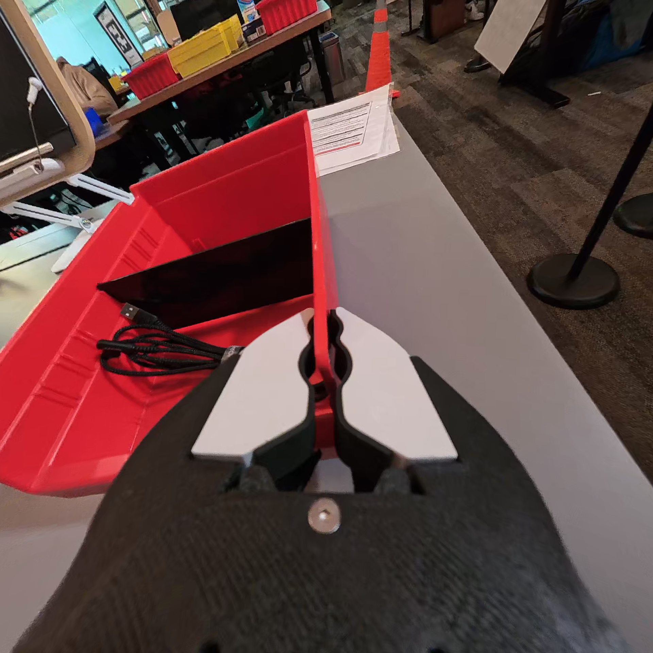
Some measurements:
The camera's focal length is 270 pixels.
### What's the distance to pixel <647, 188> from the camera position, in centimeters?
approximately 108.0 centimeters

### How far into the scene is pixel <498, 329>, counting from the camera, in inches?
approximately 7.4 inches

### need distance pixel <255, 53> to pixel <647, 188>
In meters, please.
approximately 1.747 meters

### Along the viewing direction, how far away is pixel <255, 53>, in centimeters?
approximately 125.0 centimeters

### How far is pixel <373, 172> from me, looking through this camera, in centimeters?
approximately 36.5 centimeters

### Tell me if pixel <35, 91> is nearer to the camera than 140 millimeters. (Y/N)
N

